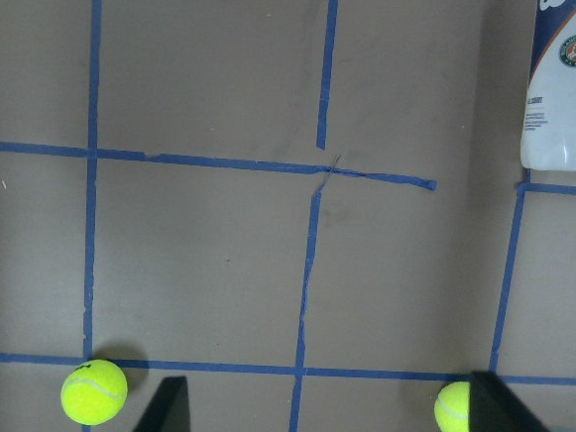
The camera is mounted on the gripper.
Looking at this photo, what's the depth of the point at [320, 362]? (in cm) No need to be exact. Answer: I'd estimate 54 cm.
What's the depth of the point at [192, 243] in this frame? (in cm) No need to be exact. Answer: Roughly 51 cm.
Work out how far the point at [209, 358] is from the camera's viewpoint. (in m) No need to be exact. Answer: Close to 0.53 m.
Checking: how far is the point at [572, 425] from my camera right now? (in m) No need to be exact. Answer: It's about 0.58 m away.
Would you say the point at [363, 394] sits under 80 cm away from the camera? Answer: Yes.
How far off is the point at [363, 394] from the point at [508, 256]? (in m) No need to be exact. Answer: Close to 0.24 m.
